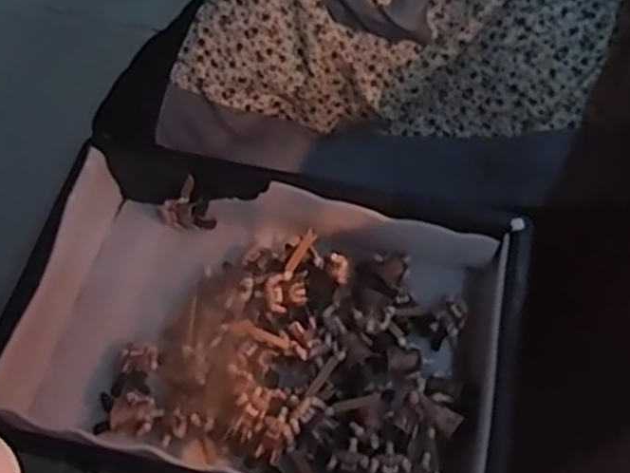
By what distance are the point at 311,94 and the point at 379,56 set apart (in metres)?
0.085

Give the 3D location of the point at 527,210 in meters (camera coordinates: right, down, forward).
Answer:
(0.221, -0.027, 0.730)

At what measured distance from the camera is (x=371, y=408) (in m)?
0.615

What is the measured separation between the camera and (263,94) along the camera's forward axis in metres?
0.786

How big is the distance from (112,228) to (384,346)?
0.316 m

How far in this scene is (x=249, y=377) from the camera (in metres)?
0.654

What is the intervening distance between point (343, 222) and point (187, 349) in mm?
194

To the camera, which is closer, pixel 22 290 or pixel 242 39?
pixel 22 290

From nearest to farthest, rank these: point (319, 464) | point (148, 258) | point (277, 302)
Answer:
point (319, 464) < point (277, 302) < point (148, 258)

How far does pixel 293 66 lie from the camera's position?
2.523 ft

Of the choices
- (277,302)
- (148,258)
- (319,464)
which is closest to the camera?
(319,464)

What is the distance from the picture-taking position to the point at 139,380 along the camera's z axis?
651 millimetres

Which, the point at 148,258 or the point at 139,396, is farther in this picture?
the point at 148,258

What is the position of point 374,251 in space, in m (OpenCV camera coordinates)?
(0.060, 0.015, 0.703)

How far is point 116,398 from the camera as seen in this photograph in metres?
0.648

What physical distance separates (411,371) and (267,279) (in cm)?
16.3

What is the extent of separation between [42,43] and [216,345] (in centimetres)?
108.1

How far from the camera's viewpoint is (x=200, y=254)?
29.82 inches

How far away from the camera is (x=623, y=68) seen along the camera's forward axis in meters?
0.708

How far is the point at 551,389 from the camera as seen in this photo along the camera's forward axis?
72.8 centimetres

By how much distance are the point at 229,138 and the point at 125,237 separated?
0.164 metres

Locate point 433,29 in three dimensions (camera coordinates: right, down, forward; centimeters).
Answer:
(12.3, -21.5, 74.1)

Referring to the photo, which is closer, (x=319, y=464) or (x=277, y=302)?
(x=319, y=464)
